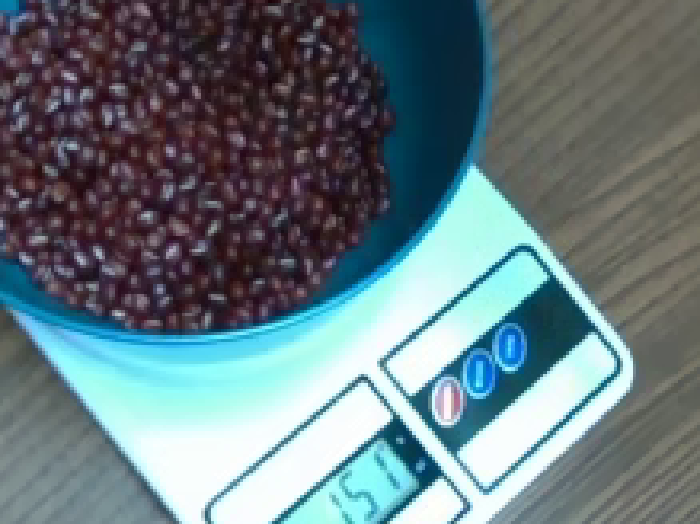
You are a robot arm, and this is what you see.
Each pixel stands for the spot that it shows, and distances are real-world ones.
Can you measure point (465, 279) to point (334, 420)? Roughly is fine. Don't use digits.
=> seven centimetres
What's the distance from my viewpoint to point (142, 266)? Roughly is fine. Don't use digits.
=> thirty centimetres
If I drew a straight line from the beans at (161, 145) to the scale at (372, 480), how long would it be? Roughly is fine. Don't use digits.
=> twelve centimetres
